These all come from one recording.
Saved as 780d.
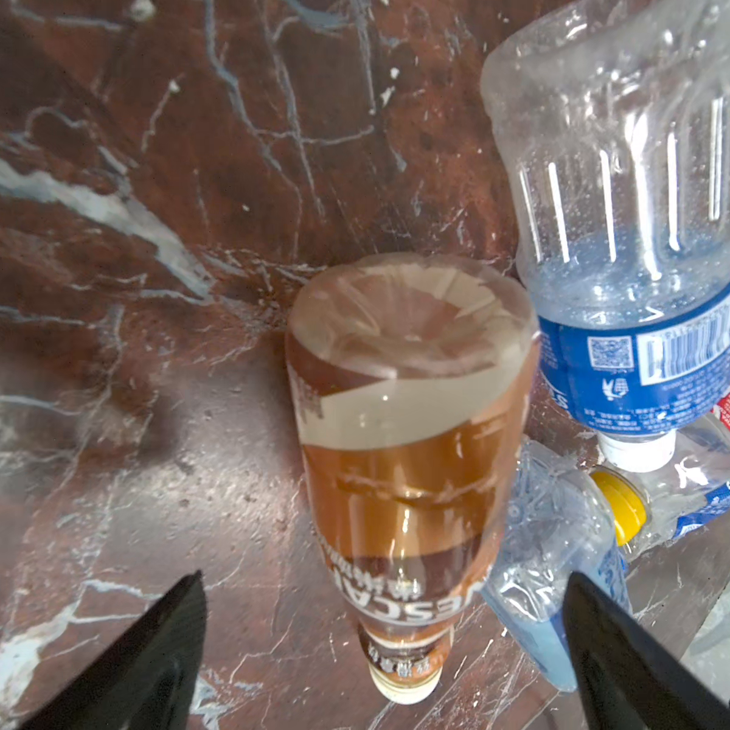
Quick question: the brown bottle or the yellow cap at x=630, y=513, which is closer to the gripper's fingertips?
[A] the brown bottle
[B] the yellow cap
A
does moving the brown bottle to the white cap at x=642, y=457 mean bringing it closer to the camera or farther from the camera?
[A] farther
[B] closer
A
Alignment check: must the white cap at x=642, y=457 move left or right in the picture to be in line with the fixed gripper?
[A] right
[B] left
B
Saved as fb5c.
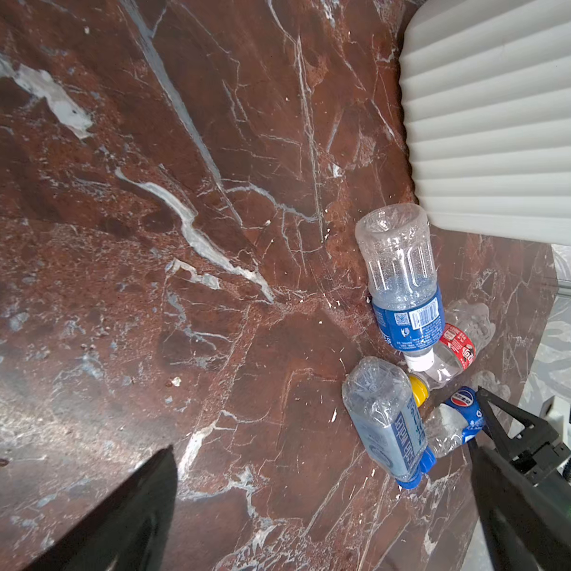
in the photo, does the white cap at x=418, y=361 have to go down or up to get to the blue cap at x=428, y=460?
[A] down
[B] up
A
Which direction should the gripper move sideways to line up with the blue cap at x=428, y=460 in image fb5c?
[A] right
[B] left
A
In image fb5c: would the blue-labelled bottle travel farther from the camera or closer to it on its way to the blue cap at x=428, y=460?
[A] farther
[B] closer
A
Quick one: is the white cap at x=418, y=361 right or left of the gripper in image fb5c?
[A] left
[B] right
B
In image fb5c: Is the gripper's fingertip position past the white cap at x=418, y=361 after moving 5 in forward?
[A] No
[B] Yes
A
